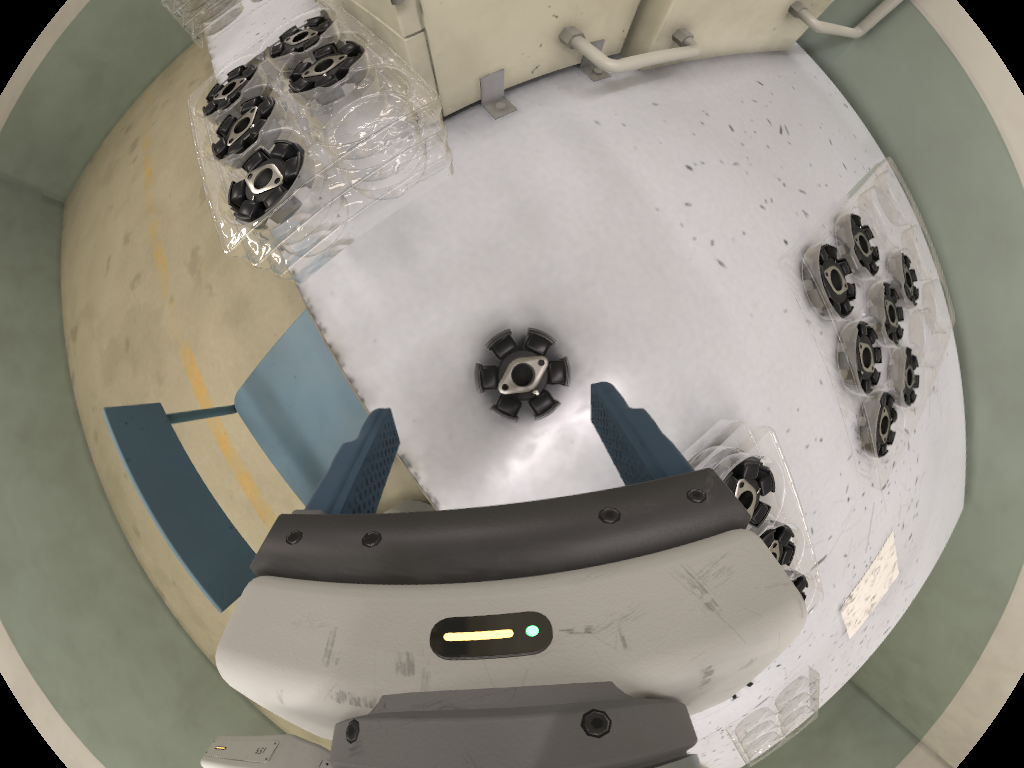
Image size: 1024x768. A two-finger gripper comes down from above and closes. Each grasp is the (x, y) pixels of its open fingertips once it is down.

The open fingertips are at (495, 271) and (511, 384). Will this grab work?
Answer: No

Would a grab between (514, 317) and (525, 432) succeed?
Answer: Yes

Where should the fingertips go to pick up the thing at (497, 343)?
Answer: [[520, 316], [523, 432]]

